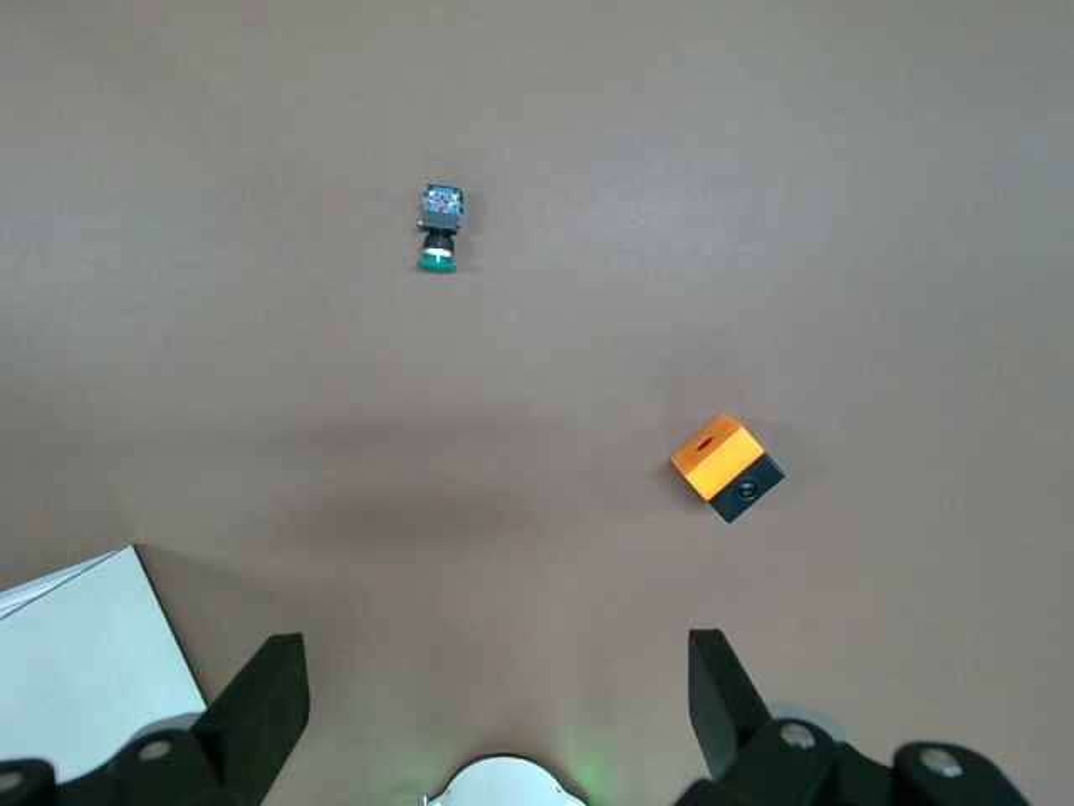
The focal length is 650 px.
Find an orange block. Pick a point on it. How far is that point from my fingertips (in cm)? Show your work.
Where the fingertips would meet: pixel (498, 642), depth ≈ 16.4 cm
Orange block: pixel (725, 449), depth ≈ 60.7 cm
Forward = object depth − fingertip depth = 60.7 − 16.4 = 44.3 cm
Right of the fingertips ≈ 18.4 cm
Down from the fingertips ≈ -1.9 cm
Total distance = √(forward² + right² + down²) = √(44.3² + 18.4² + (-1.9)²) = 48.0 cm
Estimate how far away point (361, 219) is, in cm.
64.8
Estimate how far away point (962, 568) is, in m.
0.70
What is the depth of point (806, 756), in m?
0.10
